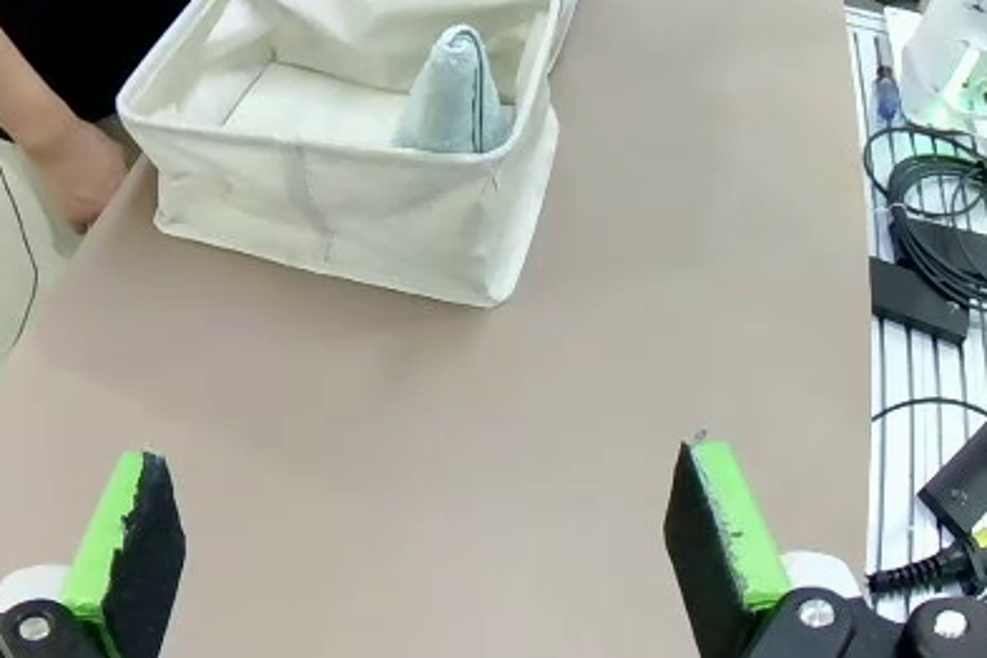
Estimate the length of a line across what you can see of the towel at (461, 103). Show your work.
Physical size ≈ 6.8 cm
Edge pixels: (446, 150), (482, 43)
Size in the image = √((482 - 446)² + (150 - 43)²) = 113 px
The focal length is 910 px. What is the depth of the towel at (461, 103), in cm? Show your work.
Distance = focal length × physical size / size in the image = 910 × 6.8 / 113 = 54.8 cm
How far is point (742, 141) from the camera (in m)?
0.735
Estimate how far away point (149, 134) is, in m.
0.600
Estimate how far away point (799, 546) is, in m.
0.500
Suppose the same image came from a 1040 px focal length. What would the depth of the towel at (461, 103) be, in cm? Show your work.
Distance = focal length × physical size / size in the image = 1040 × 6.8 / 113 = 62.6 cm
